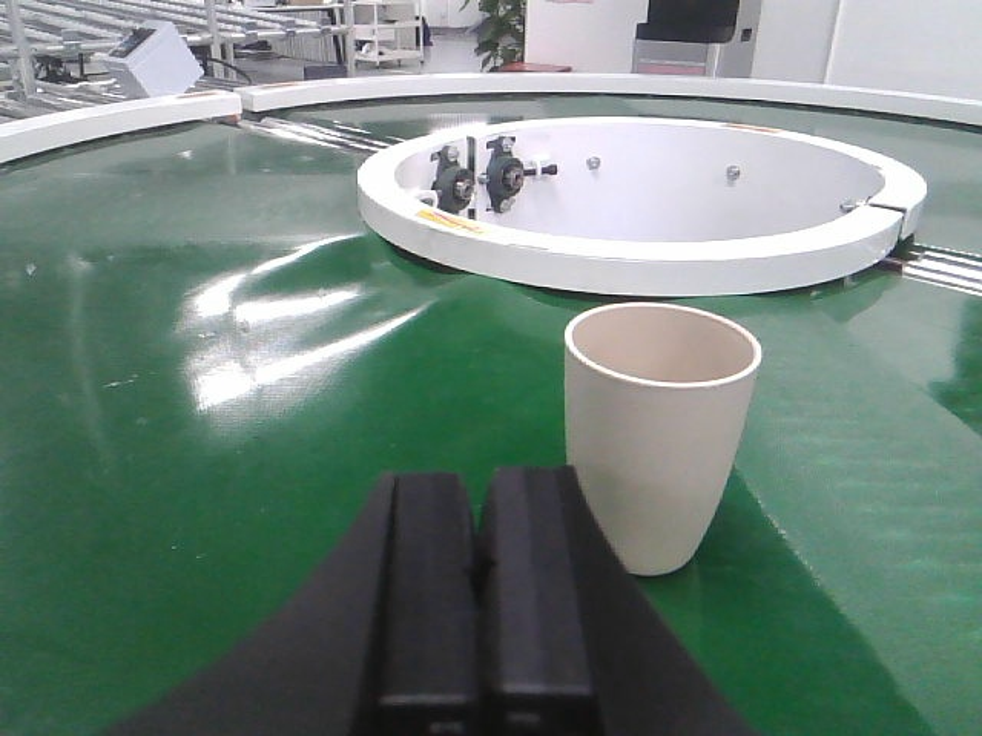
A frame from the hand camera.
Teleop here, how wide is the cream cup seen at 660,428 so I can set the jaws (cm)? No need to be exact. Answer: The width of the cream cup seen at 660,428 is 7 centimeters.
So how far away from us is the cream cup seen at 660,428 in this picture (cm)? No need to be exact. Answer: The distance between the lens and the cream cup seen at 660,428 is 28 centimeters.
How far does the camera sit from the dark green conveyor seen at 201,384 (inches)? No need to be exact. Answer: Seen from the camera, the dark green conveyor seen at 201,384 lies at a depth of 19 inches.
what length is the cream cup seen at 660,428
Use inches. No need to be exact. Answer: From one end to the other, the cream cup seen at 660,428 is roughly 5 inches.
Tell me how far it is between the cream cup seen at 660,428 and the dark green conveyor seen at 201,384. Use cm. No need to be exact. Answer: A string stretched from the cream cup seen at 660,428 to the dark green conveyor seen at 201,384 would measure 31 centimeters.
